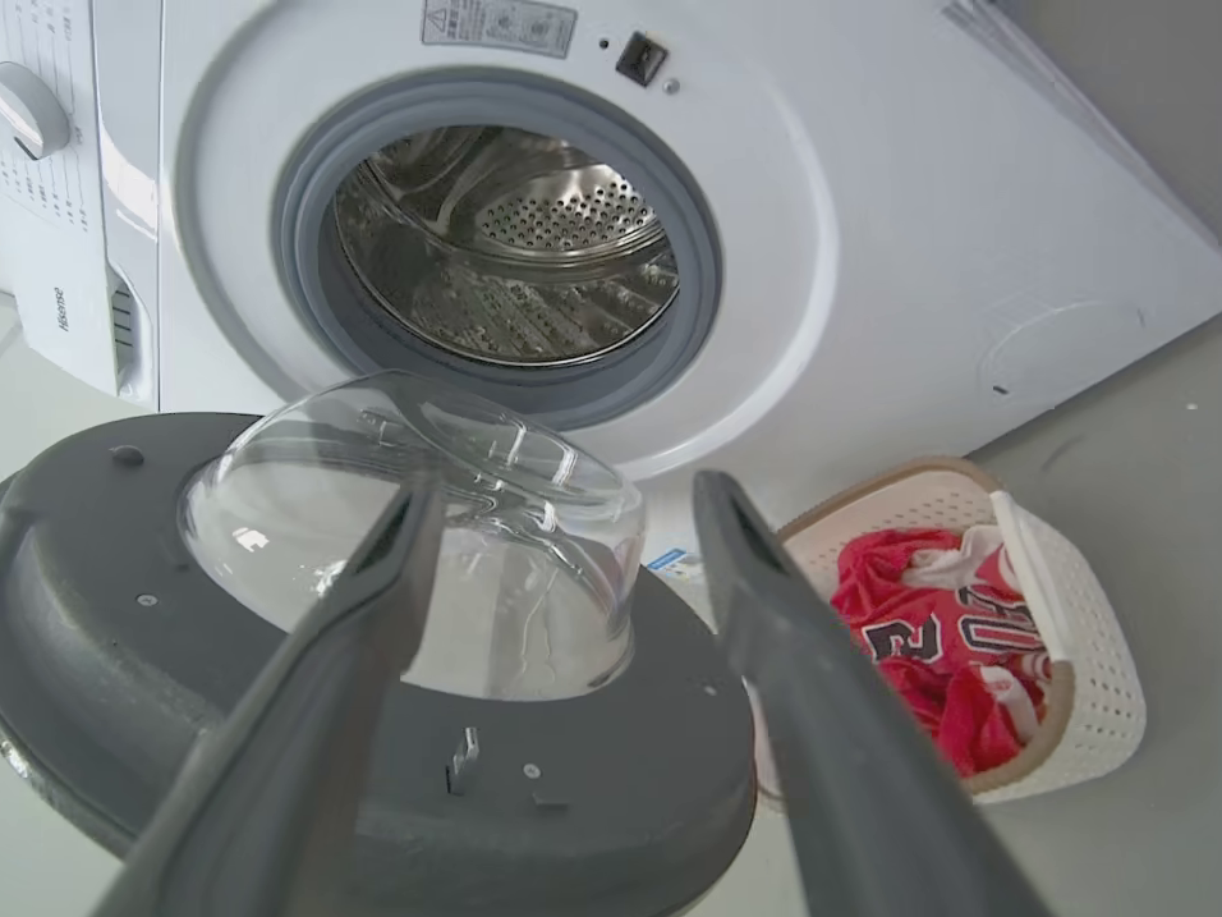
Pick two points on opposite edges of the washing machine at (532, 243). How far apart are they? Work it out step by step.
True span ≈ 87.3 cm
Edges: (4, 243), (1217, 243)
Span in pixels = 1217 − 4 = 1213 px
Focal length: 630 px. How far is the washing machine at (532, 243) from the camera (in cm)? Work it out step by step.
Depth = focal length × true span ÷ span in pixels = 630 × 87.3 ÷ 1213 = 45.3 cm
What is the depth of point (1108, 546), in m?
0.486
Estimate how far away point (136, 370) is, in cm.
57.2
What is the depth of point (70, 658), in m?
0.238
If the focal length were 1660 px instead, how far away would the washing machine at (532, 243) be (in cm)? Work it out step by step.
Depth = focal length × true span ÷ span in pixels = 1660 × 87.3 ÷ 1213 = 119.5 cm
